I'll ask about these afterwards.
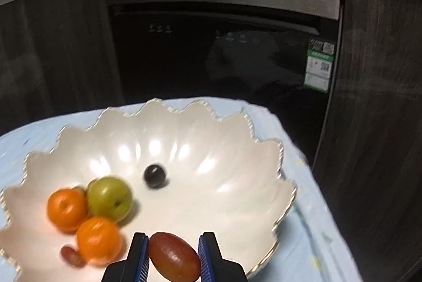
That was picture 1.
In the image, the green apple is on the left.
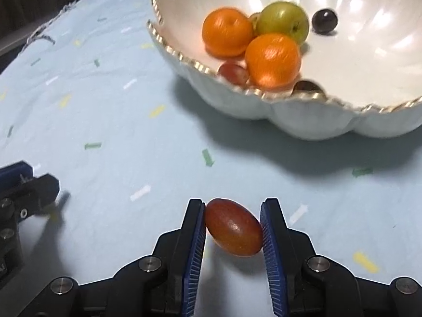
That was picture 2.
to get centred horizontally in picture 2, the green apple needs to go left.
